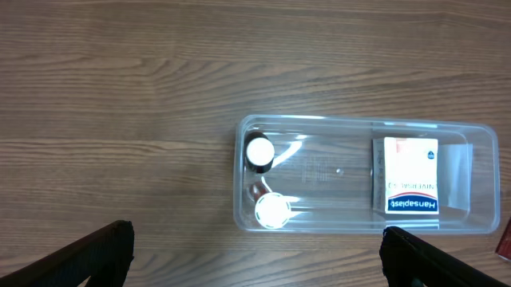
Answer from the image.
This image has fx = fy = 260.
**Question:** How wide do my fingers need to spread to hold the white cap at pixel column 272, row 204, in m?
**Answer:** I'd say 0.034 metres.

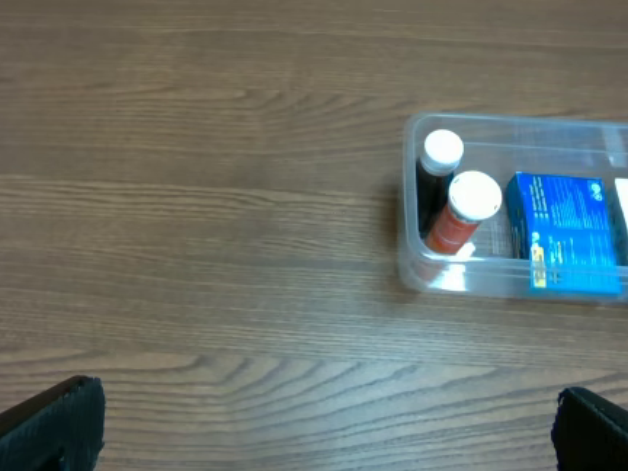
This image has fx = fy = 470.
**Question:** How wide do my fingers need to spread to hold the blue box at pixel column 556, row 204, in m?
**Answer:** I'd say 0.084 metres.

